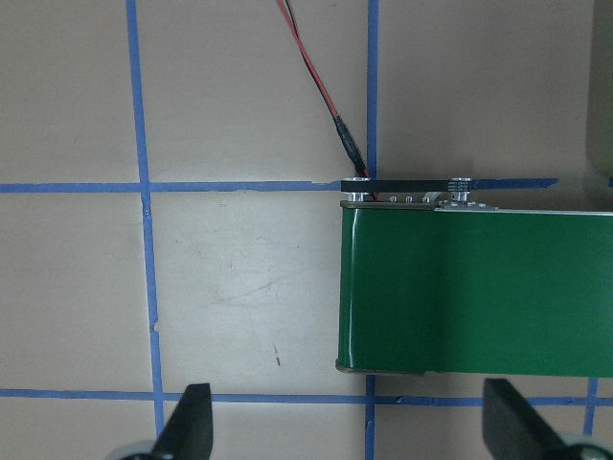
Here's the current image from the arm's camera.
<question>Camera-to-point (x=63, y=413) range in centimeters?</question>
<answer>51.2 cm</answer>
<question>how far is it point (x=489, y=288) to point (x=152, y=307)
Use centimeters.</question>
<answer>34.5 cm</answer>
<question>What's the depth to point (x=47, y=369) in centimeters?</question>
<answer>50.4 cm</answer>
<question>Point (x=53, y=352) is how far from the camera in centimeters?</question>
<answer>50.0 cm</answer>
